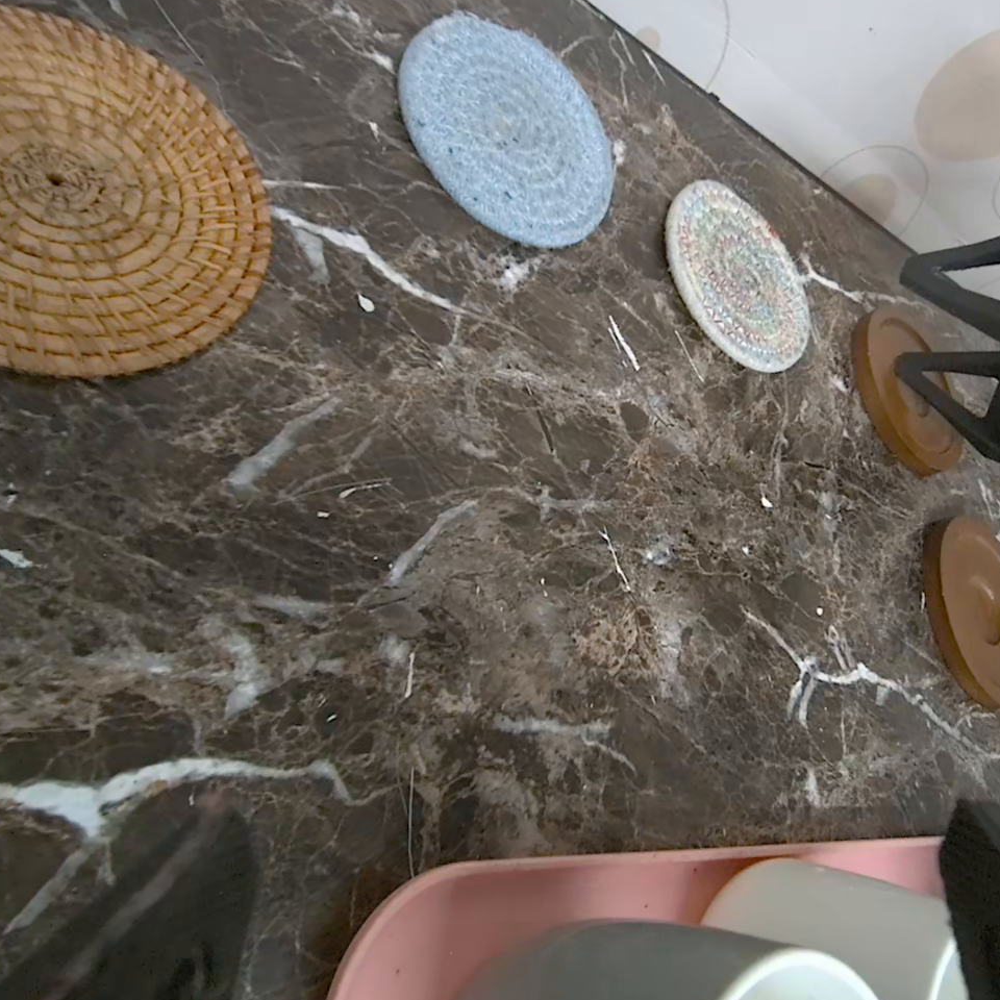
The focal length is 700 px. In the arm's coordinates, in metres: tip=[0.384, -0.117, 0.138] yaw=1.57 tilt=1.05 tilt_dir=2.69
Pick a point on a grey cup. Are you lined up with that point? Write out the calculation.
Grey cup: at (614, 994)
Where the gripper would land, going straight down: (298, 828)
Gap right in the image ≈ 0.046 m
Gap up in the image ≈ -0.028 m
Image right, in the arm's axes = (cos(yaw), sin(yaw)) = (cos(1.57), sin(1.57)) = (0.001, 1.000)
Image up, in the arm's axes = (-sin(yaw), cos(yaw)) = (-1.000, 0.001)
Move = gap right · image right + gap up · image up = 0.046 · (0.001, 1.000) + (-0.028) · (-1.000, 0.001) = (0.028, 0.046) m
Target = tip + move = (0.384, -0.117) + (0.028, 0.046) = (0.412, -0.071) m
Distance to move = √(0.028² + 0.046²) = 0.054 m
Lined up (within 0.02 m)? 0.054 ≥ 0.02, so no
